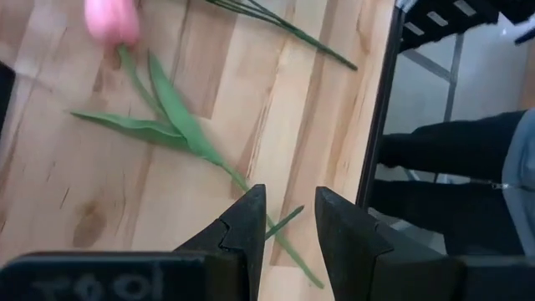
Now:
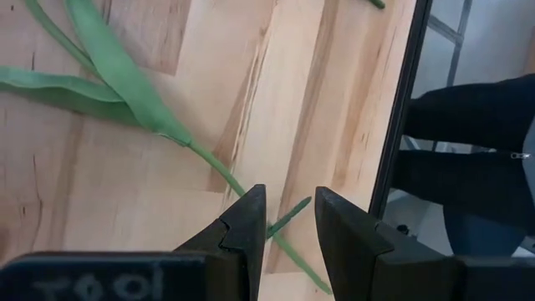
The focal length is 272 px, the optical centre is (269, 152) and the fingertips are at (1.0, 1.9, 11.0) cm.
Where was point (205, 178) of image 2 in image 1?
[228, 190]
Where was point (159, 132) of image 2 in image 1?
[202, 156]
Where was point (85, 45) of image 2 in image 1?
[161, 101]
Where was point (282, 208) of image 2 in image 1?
[282, 214]
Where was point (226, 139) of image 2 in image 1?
[243, 162]
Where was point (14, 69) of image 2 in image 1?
[122, 117]
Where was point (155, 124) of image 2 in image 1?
[200, 150]
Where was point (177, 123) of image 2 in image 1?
[213, 150]
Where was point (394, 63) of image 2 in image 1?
[368, 108]
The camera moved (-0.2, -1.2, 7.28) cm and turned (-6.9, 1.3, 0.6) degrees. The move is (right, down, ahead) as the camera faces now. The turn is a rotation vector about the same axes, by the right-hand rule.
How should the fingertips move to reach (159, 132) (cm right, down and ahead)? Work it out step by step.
Same point in image 1: (202, 156)
Lens distortion: small
Without the rotation = (202, 156) rotated by (6.9, -1.3, -0.6) degrees = (195, 124)
Shift in x = 195 - 159 = 36 px
Pixels from centre = 195 - 269 = -74 px
Depth = (focal length × move right - pixels from centre × move ahead) / shift = (272 × (-0.2) - (-74) × 7.28) / 36 = (-54.4 - (-538.72)) / 36 = 484.32 / 36 = 13.5 cm
Right of the camera = (x - centre x) × depth / focal length = (159 - 269) × 13.5 / 272 = -5.5 cm
Down from the camera = (y - centre y) × depth / focal length = (132 - 152) × 13.5 / 272 = -1.0 cm
From the fingertips = (right, down, depth) - fingertips = (-5.5, -1.0, 13.5) - (1.0, 1.9, 11.0) = (-6.5, -2.9, 2.5) cm
Between the fingers? no
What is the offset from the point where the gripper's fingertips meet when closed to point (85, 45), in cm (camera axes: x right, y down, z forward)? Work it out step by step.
Same point in image 1: (161, 101)
Lens distortion: small
Without the rotation = (161, 101) rotated by (6.9, -1.3, -0.6) degrees = (150, 67)
Shift in x = 150 - 85 = 65 px
Pixels from centre = 150 - 269 = -119 px
Depth = (focal length × move right - pixels from centre × move ahead) / shift = (272 × (-0.2) - (-119) × 7.28) / 65 = (-54.4 - (-866.32)) / 65 = 811.92 / 65 = 12.5 cm
Right of the camera ≈ -8.6 cm
Down from the camera ≈ -5.0 cm
From the fingertips = (right, down, depth) - fingertips = (-8.6, -5.0, 12.5) - (1.0, 1.9, 11.0) = (-9.6, -6.9, 1.5) cm
Between the fingers? no
